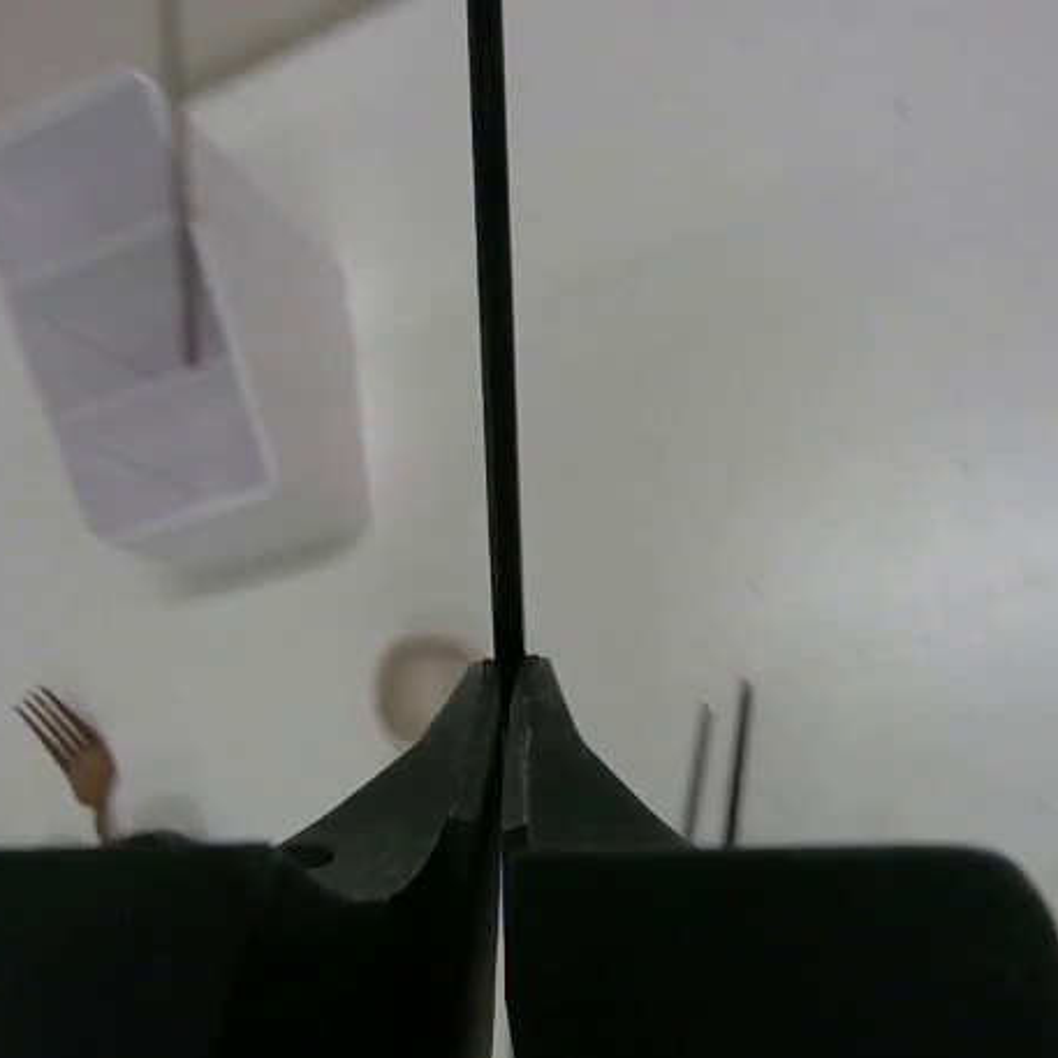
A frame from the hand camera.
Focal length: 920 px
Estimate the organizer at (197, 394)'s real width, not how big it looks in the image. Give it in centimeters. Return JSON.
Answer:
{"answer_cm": 14.2}
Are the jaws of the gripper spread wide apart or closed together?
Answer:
The jaws are closed together.
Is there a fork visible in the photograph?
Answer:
Yes, there is.
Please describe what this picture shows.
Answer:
A dark gripper holds a long, thin black stick above a white surface on which a pale compartmented container, a fork, a round beige object and two thin sticks can be seen.
